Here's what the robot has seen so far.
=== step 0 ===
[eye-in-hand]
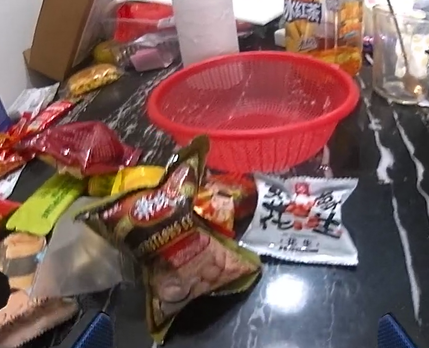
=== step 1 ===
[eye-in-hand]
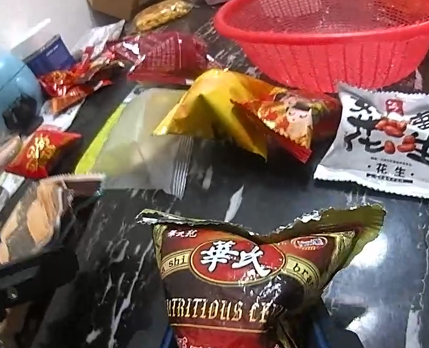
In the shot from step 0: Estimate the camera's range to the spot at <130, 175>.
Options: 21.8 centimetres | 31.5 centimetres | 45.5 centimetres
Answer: 21.8 centimetres
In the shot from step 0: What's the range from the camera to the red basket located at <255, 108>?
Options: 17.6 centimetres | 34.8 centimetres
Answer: 34.8 centimetres
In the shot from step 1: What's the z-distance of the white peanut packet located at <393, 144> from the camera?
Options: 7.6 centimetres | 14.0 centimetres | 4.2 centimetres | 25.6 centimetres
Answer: 14.0 centimetres
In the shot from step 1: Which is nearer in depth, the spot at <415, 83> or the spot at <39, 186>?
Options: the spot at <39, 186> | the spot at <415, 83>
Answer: the spot at <39, 186>
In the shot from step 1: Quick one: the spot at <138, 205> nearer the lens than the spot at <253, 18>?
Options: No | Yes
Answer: Yes
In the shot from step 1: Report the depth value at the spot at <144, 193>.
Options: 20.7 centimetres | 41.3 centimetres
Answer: 20.7 centimetres
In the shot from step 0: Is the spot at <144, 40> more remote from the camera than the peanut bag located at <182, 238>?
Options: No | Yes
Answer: Yes
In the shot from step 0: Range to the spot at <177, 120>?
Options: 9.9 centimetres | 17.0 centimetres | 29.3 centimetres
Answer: 29.3 centimetres
